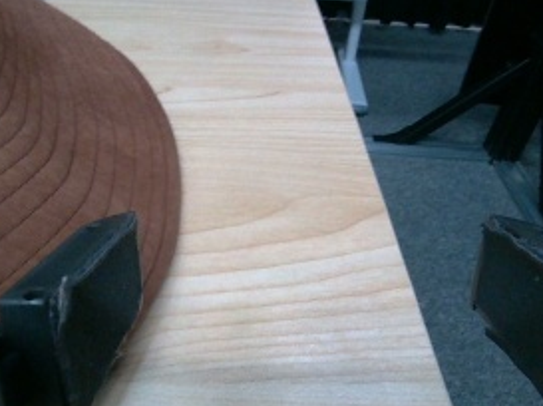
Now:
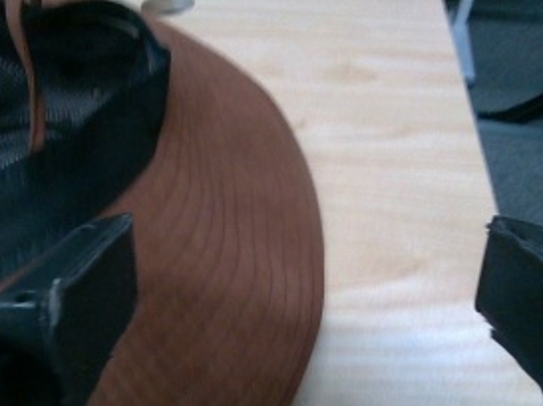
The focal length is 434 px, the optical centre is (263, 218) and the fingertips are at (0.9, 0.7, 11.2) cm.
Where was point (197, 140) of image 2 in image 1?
[27, 82]
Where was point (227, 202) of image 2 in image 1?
[61, 142]
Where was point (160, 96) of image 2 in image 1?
out of view
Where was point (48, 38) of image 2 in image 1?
out of view
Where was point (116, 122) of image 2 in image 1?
out of view
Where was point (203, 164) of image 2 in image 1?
[33, 105]
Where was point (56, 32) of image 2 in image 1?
out of view
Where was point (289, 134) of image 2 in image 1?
[150, 94]
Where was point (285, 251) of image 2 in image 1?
[133, 196]
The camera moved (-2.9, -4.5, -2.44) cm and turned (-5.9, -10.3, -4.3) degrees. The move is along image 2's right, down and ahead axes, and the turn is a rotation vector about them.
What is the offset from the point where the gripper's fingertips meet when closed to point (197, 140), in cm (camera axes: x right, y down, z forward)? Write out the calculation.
Same point in image 1: (27, 82)
Lens distortion: small
Corrected for the turn = (27, 82) rotated by (5.9, 10.3, 4.3) degrees = (125, 29)
Parallax in y = 29 - 140 = -111 px
Pixels from centre = 29 - 218 = -189 px
Depth = (focal length * move down - pixels from centre * move ahead) / parallax = (434 * (-4.5) - (-189) * (-2.44)) / (-111) = (-1953 - 461.16) / (-111) = -2414.16 / (-111) = 21.7 cm
Right of the camera = (x - centre x) * depth / focal length = (197 - 263) * 21.7 / 434 = -3.3 cm
Down from the camera = (y - centre y) * depth / focal length = (140 - 218) * 21.7 / 434 = -3.9 cm
Offset = (right, down, depth) - fingertips = (-3.3, -3.9, 21.7) - (0.9, 0.7, 11.2) = (-4.2, -4.6, 10.5) cm
Between the fingers? no
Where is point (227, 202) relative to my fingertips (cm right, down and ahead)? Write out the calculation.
Same point in image 1: (61, 142)
Lens distortion: small
Corrected for the turn = (61, 142) rotated by (5.9, 10.3, 4.3) degrees = (153, 90)
Parallax in y = 90 - 202 = -112 px
Pixels from centre = 90 - 218 = -128 px
Depth = (focal length * move down - pixels from centre * move ahead) / parallax = (434 * (-4.5) - (-128) * (-2.44)) / (-112) = (-1953 - 312.32) / (-112) = -2265.32 / (-112) = 20.2 cm
Right of the camera = (x - centre x) * depth / focal length = (227 - 263) * 20.2 / 434 = -1.7 cm
Down from the camera = (y - centre y) * depth / focal length = (202 - 218) * 20.2 / 434 = -0.7 cm
Offset = (right, down, depth) - fingertips = (-1.7, -0.7, 20.2) - (0.9, 0.7, 11.2) = (-2.6, -1.4, 9.0) cm
Between the fingers? no
